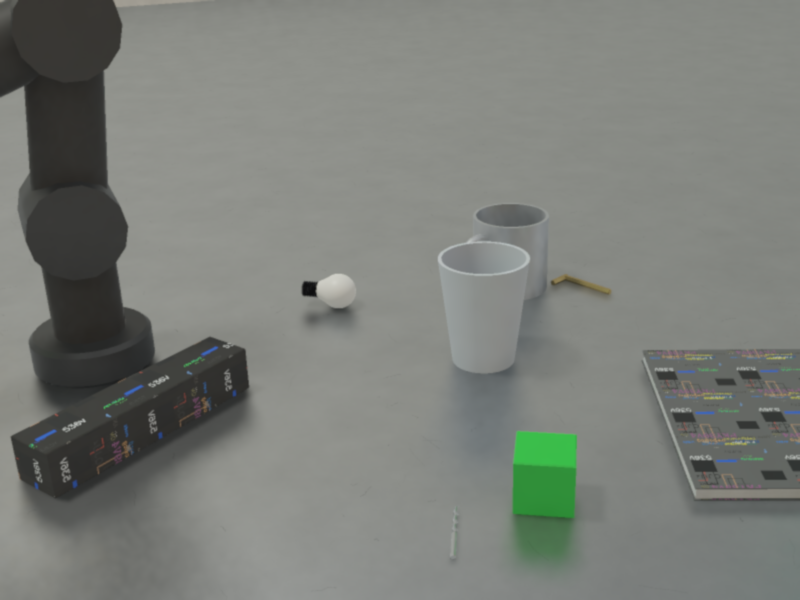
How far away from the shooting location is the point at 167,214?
1.361 metres

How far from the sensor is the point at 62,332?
933 mm

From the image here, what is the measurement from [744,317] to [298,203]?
61.7 centimetres

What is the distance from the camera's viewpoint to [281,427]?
856mm

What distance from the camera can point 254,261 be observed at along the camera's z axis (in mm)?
1199

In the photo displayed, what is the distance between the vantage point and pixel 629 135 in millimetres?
1646

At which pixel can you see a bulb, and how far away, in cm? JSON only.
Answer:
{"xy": [331, 290], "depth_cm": 105.1}

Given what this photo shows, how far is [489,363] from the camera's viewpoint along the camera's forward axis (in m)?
0.926

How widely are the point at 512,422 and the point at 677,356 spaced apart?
0.589 ft

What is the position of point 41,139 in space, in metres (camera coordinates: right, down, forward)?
(-0.298, -0.134, 0.862)

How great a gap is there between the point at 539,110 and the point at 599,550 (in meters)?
1.228

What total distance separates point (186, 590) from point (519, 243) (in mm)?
519

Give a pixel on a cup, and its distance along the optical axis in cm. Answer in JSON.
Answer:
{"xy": [483, 302], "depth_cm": 89.4}

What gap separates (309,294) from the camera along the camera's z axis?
1.072 metres

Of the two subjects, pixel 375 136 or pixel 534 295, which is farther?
pixel 375 136

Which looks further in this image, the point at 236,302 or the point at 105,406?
the point at 236,302

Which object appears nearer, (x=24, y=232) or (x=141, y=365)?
(x=24, y=232)

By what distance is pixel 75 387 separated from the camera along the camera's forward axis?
36.49 inches

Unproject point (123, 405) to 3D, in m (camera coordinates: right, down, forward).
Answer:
(-0.218, 0.083, 0.817)
